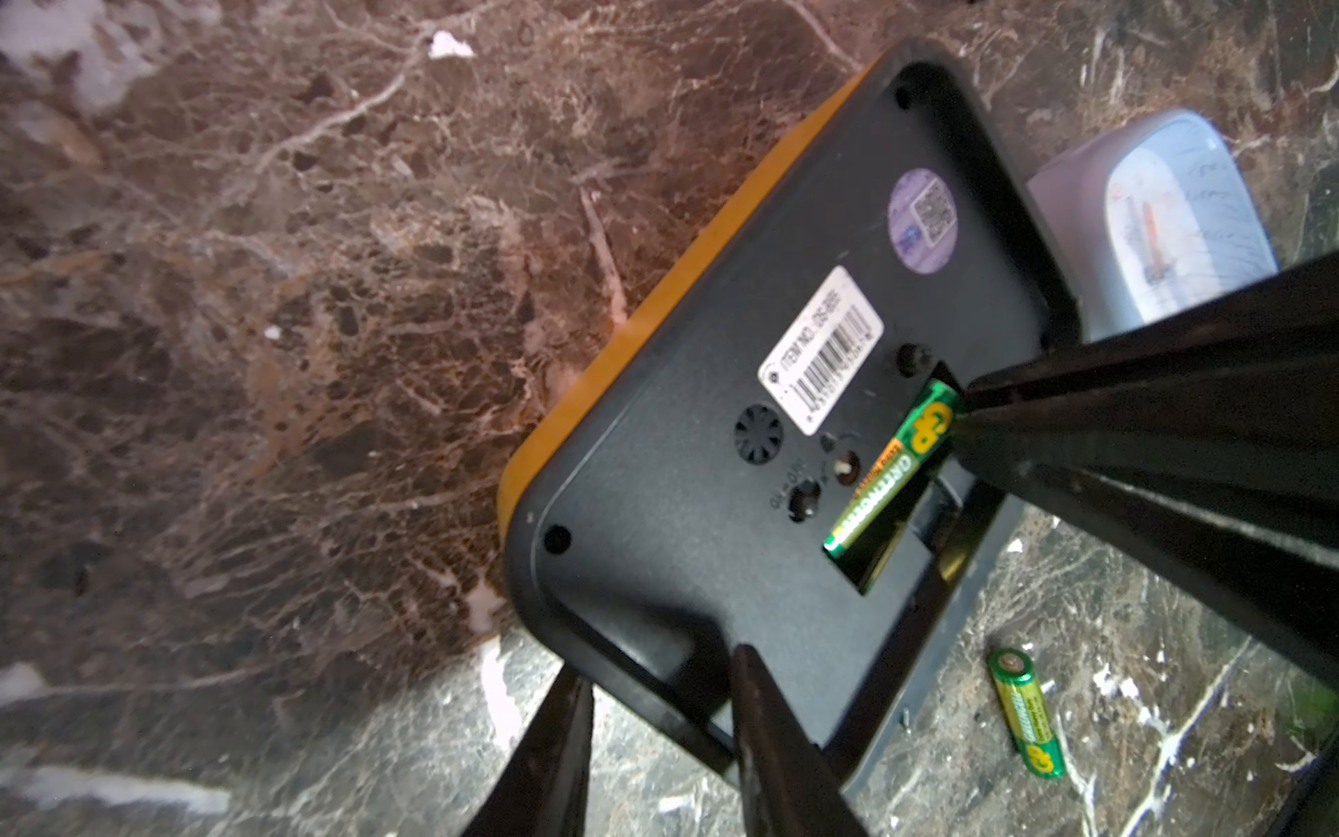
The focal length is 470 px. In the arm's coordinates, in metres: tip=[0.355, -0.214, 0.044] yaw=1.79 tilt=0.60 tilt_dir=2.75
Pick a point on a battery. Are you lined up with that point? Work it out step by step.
Battery: at (892, 469)
Spot straight below the gripper: (657, 671)
Offset right in the image: about 0.055 m
Offset up in the image: about 0.037 m
Image right, in the arm's axes = (cos(yaw), sin(yaw)) = (cos(1.79), sin(1.79)) = (-0.217, 0.976)
Image up, in the arm's axes = (-sin(yaw), cos(yaw)) = (-0.976, -0.217)
Move = offset right * image right + offset up * image up = 0.055 * (-0.217, 0.976) + 0.037 * (-0.976, -0.217) = (-0.048, 0.046) m
New position = tip + move = (0.355, -0.214) + (-0.048, 0.046) = (0.307, -0.168) m
Length of the move = sqrt((-0.048)^2 + 0.046^2) = 0.066 m
Lined up (within 0.02 m)? 0.066 >= 0.02, so no
